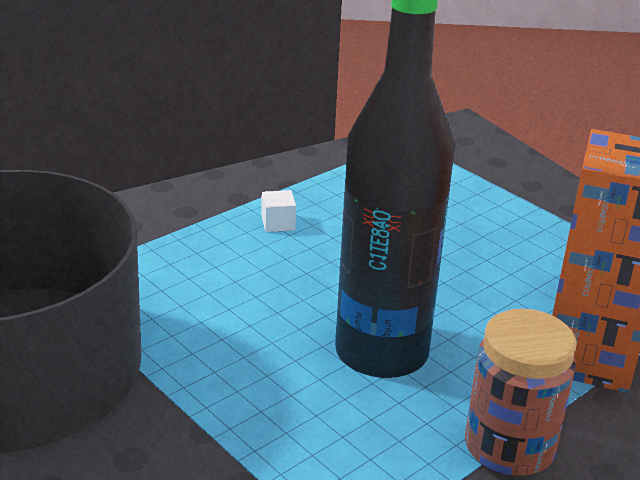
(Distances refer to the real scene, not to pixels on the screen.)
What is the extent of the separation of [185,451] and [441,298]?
0.276 m

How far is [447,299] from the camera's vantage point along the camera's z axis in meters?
0.870

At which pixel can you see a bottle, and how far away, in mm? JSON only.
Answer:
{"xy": [395, 206], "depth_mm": 696}

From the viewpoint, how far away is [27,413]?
0.682m

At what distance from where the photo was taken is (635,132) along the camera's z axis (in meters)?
3.240

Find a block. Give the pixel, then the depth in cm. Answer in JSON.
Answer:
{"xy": [278, 211], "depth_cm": 93.8}

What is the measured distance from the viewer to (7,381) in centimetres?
66.2

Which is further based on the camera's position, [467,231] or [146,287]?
[467,231]

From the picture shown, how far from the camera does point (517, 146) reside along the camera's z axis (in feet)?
3.685

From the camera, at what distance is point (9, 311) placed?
32.45 inches

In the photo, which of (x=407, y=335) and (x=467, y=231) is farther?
(x=467, y=231)

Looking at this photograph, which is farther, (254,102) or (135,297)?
(254,102)

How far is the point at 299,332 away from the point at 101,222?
0.182 m

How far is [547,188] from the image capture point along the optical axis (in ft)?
3.428

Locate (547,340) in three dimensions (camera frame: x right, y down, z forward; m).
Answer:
(0.149, 0.066, 0.658)

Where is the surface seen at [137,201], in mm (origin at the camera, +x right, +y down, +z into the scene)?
(-179, -38, 990)

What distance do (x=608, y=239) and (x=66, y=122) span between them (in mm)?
791

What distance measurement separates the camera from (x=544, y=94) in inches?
136.33

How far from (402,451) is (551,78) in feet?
10.029
